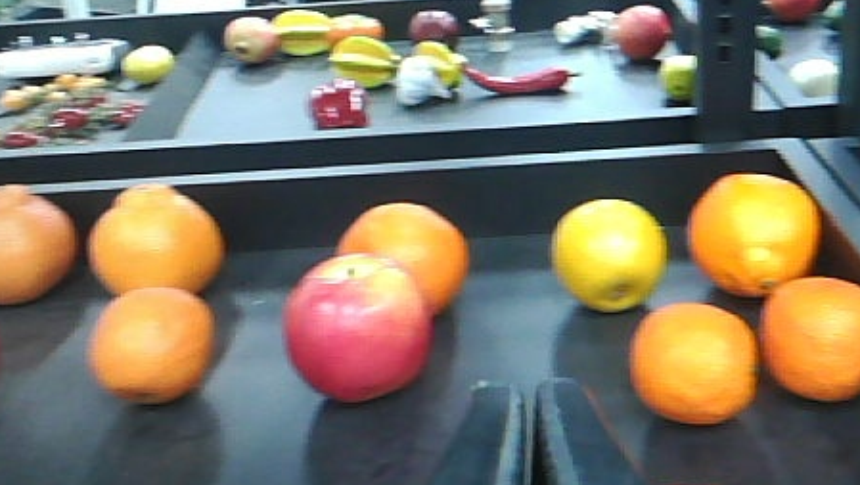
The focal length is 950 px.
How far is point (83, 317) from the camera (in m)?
0.775
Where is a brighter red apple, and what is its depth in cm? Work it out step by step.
Location: (359, 321)
Edges: (334, 257), (380, 395)
Span in pixels = sqrt((380 - 334)^2 + (395 - 257)^2) = 145 px
Actual span ≈ 9.8 cm
Depth = focal length * actual span / span in pixels = 950 * 9.8 / 145 = 64.2 cm
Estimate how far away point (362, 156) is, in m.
0.945
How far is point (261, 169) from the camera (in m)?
0.952
